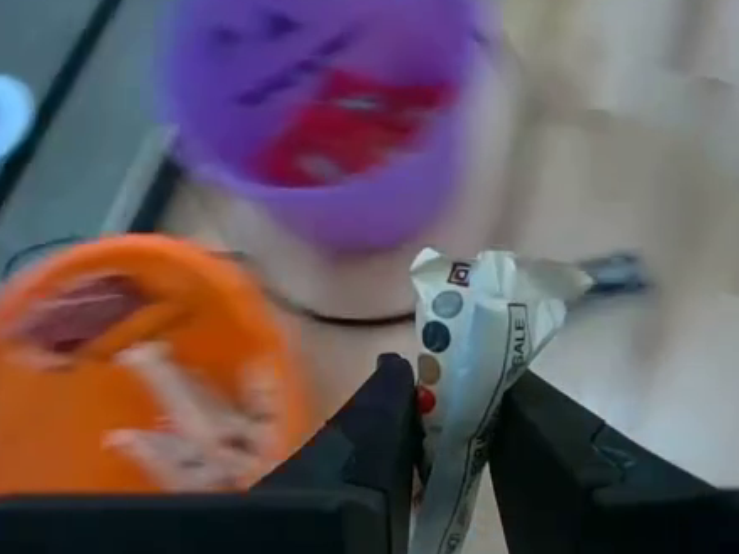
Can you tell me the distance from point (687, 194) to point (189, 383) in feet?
1.128

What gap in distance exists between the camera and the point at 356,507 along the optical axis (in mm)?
38

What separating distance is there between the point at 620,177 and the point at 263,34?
25.6cm

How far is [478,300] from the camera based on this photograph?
81 mm

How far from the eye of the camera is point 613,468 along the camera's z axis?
0.061 m

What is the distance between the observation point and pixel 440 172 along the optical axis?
11.86 inches

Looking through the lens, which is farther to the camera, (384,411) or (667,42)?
(667,42)

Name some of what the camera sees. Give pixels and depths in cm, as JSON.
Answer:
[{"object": "white-wrapped candy", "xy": [472, 339], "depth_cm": 8.1}]

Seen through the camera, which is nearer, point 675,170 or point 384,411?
point 384,411

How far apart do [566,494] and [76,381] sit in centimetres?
31.0

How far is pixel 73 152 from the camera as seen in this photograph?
5.049ft

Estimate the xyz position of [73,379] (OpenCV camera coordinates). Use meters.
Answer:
(-0.162, 0.056, 0.306)

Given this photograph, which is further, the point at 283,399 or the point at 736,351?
the point at 736,351

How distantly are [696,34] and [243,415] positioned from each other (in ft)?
1.361

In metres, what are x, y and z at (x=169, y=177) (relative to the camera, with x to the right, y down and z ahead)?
(-0.148, -0.074, 0.414)

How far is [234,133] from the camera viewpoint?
1.190 feet

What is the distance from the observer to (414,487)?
87mm

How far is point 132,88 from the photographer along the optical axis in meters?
1.569
